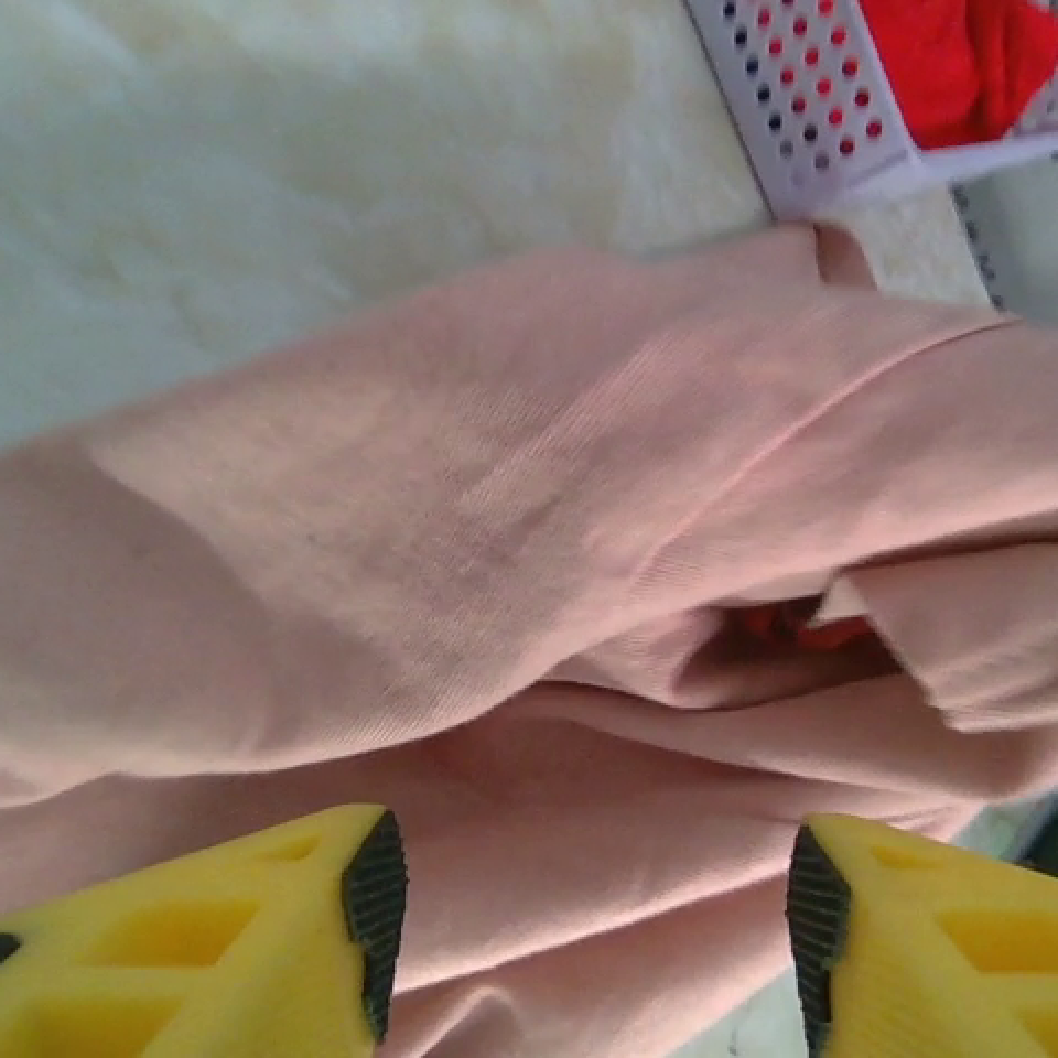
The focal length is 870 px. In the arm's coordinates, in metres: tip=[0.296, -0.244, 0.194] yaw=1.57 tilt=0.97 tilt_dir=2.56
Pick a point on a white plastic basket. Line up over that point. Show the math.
White plastic basket: at (807, 89)
Spot straight below the gripper: (212, 824)
Error right in the picture ≈ 0.218 m
Error up in the picture ≈ 0.330 m
Picture right, in the arm's axes = (cos(yaw), sin(yaw)) = (cos(1.57), sin(1.57)) = (0.001, 1.000)
Picture up, in the arm's axes = (-sin(yaw), cos(yaw)) = (-1.000, 0.001)
Move = error right × picture right + error up × picture up = 0.218 × (0.001, 1.000) + 0.330 × (-1.000, 0.001) = (-0.330, 0.218) m
New position = tip + move = (0.296, -0.244) + (-0.330, 0.218) = (-0.034, -0.026) m
Length of the move = √((-0.330)² + 0.218²) = 0.396 m
Lined up to begin with (within 0.02 m)? 0.396 ≥ 0.02, so no
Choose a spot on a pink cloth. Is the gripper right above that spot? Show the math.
Pink cloth: at (411, 563)
Spot straight below the gripper: (212, 824)
Error right in the picture ≈ -0.004 m
Error up in the picture ≈ 0.040 m
Picture right, in the arm's axes = (cos(yaw), sin(yaw)) = (cos(1.57), sin(1.57)) = (0.001, 1.000)
Picture up, in the arm's axes = (-sin(yaw), cos(yaw)) = (-1.000, 0.001)
Move = error right × picture right + error up × picture up = -0.004 × (0.001, 1.000) + 0.040 × (-1.000, 0.001) = (-0.040, -0.004) m
New position = tip + move = (0.296, -0.244) + (-0.040, -0.004) = (0.256, -0.248) m
Length of the move = √((-0.040)² + (-0.004)²) = 0.040 m
Lined up (within 0.02 m)? 0.040 ≥ 0.02, so no
